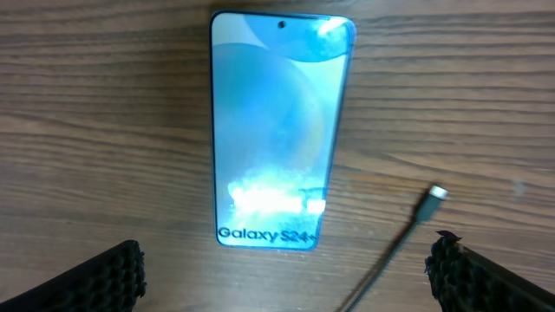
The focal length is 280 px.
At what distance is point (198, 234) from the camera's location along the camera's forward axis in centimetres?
21.6

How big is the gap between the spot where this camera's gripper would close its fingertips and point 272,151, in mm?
89

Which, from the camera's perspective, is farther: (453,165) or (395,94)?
(453,165)

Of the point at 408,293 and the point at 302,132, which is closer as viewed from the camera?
the point at 302,132

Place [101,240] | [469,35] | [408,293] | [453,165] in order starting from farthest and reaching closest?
[408,293] > [101,240] > [453,165] > [469,35]

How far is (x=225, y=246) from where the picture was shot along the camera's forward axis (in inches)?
8.30

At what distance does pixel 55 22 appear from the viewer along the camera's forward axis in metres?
0.150

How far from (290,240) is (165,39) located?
154mm

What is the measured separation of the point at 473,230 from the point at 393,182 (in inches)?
3.30

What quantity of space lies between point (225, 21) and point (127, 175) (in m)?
0.123

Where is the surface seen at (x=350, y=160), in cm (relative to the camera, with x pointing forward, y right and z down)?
(18.8, 4.9, 0.3)

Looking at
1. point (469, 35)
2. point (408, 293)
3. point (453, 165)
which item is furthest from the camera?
point (408, 293)

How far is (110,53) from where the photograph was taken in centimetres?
15.7

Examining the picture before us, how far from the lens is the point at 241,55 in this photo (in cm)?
15.0

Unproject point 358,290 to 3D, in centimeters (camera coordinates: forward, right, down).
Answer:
(24.6, 7.1, 11.8)

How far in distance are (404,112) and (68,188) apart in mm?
232

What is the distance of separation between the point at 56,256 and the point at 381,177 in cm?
26.2

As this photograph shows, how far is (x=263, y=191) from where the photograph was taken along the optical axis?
18.9 centimetres

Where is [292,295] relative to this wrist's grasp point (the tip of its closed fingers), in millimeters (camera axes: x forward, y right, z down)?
(153, 14, 89)

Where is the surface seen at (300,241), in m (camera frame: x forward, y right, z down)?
(0.207, 0.016, 0.062)

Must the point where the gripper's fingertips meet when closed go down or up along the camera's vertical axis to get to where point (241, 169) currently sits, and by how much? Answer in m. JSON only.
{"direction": "up", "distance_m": 0.026}

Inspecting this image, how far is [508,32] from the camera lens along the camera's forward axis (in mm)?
154

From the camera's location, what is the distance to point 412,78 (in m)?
0.165

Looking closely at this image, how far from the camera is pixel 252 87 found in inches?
6.22

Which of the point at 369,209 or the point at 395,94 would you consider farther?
the point at 369,209

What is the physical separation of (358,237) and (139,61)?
7.58 inches

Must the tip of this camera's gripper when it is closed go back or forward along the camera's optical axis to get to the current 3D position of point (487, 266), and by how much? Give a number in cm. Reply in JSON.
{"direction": "back", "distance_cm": 2.0}
